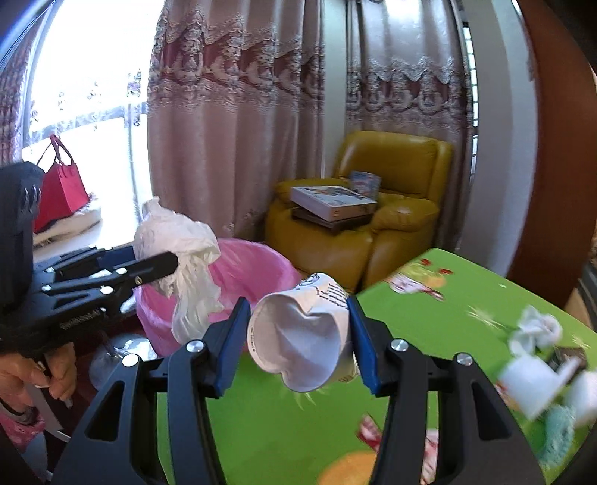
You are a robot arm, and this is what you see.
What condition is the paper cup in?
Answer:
The paper cup is crumpled and squashed out of shape.
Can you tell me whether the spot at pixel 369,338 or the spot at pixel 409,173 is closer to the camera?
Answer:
The spot at pixel 369,338
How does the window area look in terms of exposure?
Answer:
Very bright and overexposed.
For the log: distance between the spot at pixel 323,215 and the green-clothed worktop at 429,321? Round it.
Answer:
82 cm
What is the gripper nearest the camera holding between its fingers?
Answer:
It is holding a crushed white paper cup with printing on it.
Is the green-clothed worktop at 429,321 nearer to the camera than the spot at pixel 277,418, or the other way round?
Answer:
The spot at pixel 277,418
